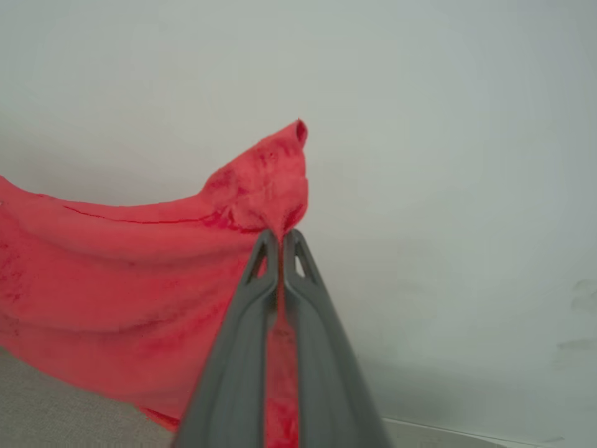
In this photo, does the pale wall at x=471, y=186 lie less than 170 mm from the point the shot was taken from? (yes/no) no
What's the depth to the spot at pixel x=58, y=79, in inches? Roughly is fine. It's roughly 9 in from the lens.
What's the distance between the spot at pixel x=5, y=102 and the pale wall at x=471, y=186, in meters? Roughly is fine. It's about 0.42 m.
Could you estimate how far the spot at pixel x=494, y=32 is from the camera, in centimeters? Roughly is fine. It's roughly 20 cm from the lens.
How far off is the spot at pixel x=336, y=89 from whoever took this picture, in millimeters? 229 mm.
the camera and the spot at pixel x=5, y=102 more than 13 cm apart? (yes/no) yes
